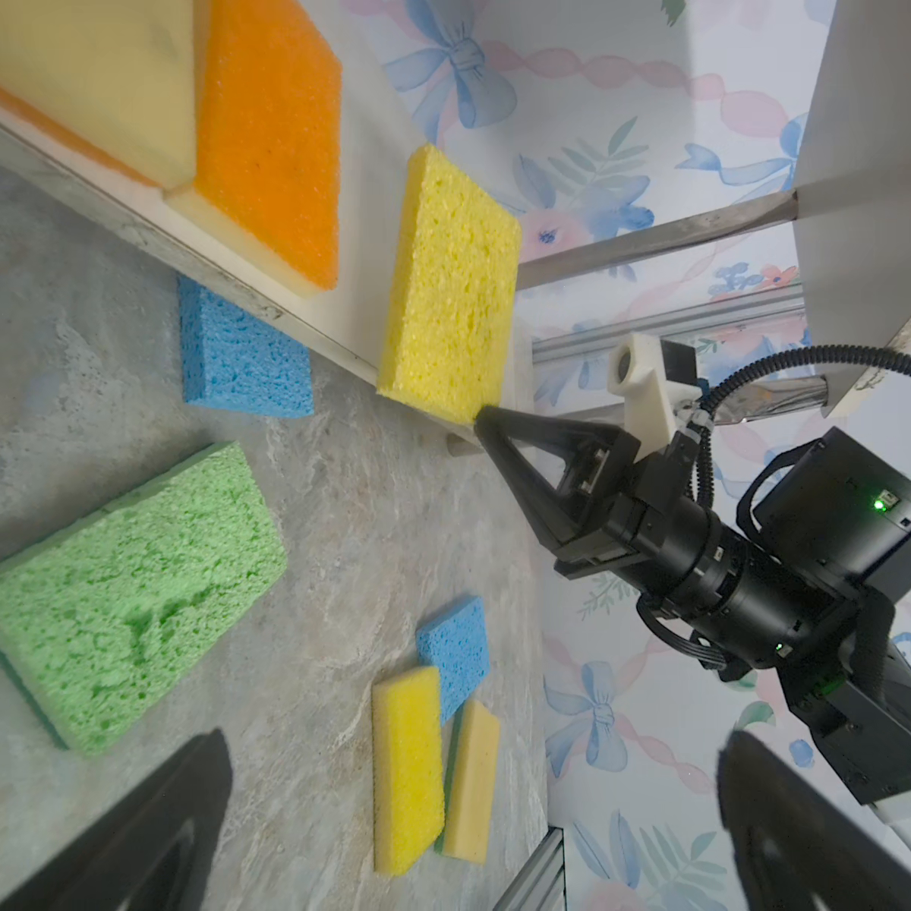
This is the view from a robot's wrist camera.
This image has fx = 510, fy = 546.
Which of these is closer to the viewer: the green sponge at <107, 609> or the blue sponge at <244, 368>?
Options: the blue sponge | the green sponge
the green sponge
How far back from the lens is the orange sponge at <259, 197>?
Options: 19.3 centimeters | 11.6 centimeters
19.3 centimeters
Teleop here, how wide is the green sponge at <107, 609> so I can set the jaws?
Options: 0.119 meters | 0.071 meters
0.071 meters
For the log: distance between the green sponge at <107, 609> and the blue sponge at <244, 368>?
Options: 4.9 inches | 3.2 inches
4.9 inches
